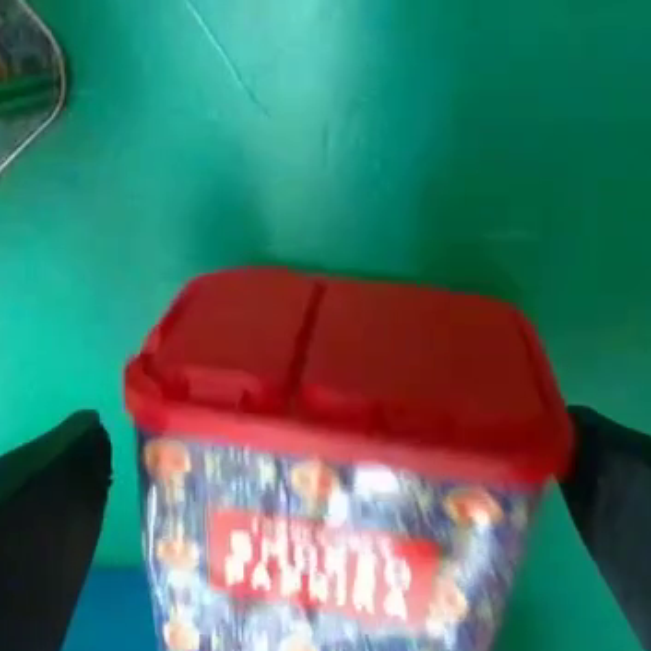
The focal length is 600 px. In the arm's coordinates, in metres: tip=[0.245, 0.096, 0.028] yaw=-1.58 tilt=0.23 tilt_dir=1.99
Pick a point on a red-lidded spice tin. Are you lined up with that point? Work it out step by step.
Red-lidded spice tin: pixel (345, 463)
Spot straight below the gripper: (333, 443)
Offset right in the picture ~ 0.004 m
Offset up in the picture ~ 0.015 m (as if seen from straight overhead; perspective puts the point's pixel below the landing spot)
Picture right, in the arm's axes = (cos(yaw), sin(yaw)) = (cos(-1.58), sin(-1.58)) = (-0.009, -1.000)
Picture up, in the arm's axes = (-sin(yaw), cos(yaw)) = (1.000, -0.009)
Move = offset right * picture right + offset up * picture up = 0.004 * (-0.009, -1.000) + 0.015 * (1.000, -0.009) = (0.015, -0.004) m
New position = tip + move = (0.245, 0.096) + (0.015, -0.004) = (0.260, 0.092) m
Distance to move = sqrt(0.015**2 + (-0.004)**2) = 0.016 m
Lined up (within 0.02 m)? 0.016 < 0.02, so yes
